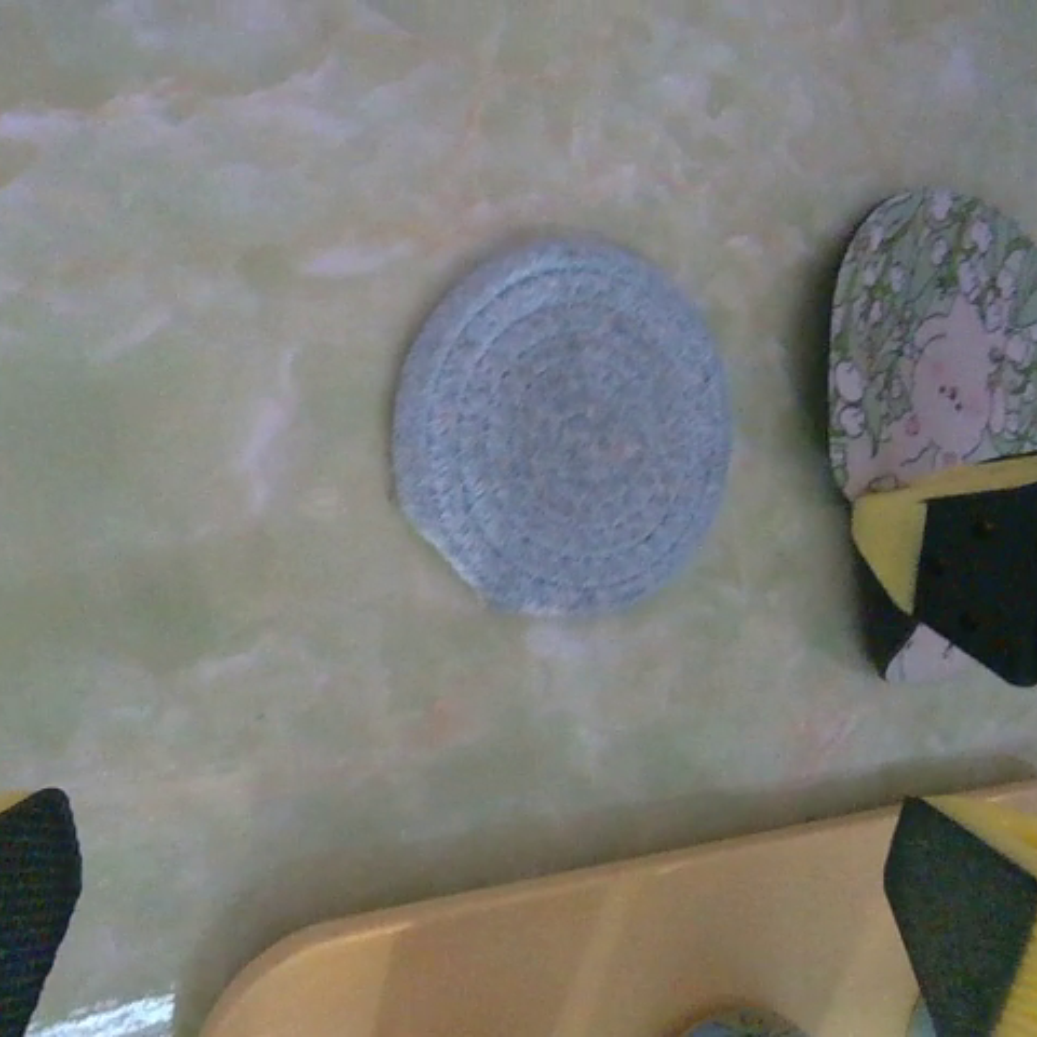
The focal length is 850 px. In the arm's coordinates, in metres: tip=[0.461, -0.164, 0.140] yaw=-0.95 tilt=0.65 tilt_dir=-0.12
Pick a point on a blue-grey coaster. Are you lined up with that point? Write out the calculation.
Blue-grey coaster: pixel (562, 426)
Where the gripper would land, going straight down: (249, 616)
Gap right in the image ≈ 0.084 m
Gap up in the image ≈ 0.048 m
Image right, in the arm's axes = (cos(yaw), sin(yaw)) = (cos(-0.95), sin(-0.95)) = (0.582, -0.813)
Image up, in the arm's axes = (-sin(yaw), cos(yaw)) = (0.813, 0.582)
Move = gap right × image right + gap up × image up = 0.084 × (0.582, -0.813) + 0.048 × (0.813, 0.582) = (0.088, -0.040) m
New position = tip + move = (0.461, -0.164) + (0.088, -0.040) = (0.549, -0.204) m
Distance to move = √(0.088² + (-0.040)²) = 0.097 m
Lined up (within 0.02 m)? 0.097 ≥ 0.02, so no
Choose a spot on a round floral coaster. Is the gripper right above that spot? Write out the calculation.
Round floral coaster: pixel (955, 357)
Where the gripper would land, going straight down: (249, 616)
Gap right in the image ≈ 0.246 m
Gap up in the image ≈ 0.080 m
Image right, in the arm's axes = (cos(yaw), sin(yaw)) = (cos(-0.95), sin(-0.95)) = (0.582, -0.813)
Image up, in the arm's axes = (-sin(yaw), cos(yaw)) = (0.813, 0.582)
Move = gap right × image right + gap up × image up = 0.246 × (0.582, -0.813) + 0.080 × (0.813, 0.582) = (0.208, -0.153) m
New position = tip + move = (0.461, -0.164) + (0.208, -0.153) = (0.669, -0.317) m
Distance to move = √(0.208² + (-0.153)²) = 0.258 m
Lined up (within 0.02 m)? 0.258 ≥ 0.02, so no
